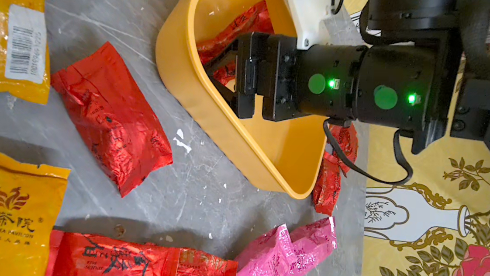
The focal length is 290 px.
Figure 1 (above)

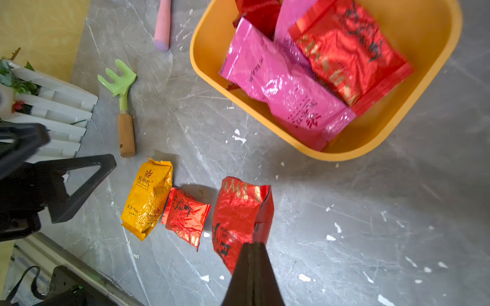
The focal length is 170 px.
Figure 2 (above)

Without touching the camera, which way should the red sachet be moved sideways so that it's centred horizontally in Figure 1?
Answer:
Right
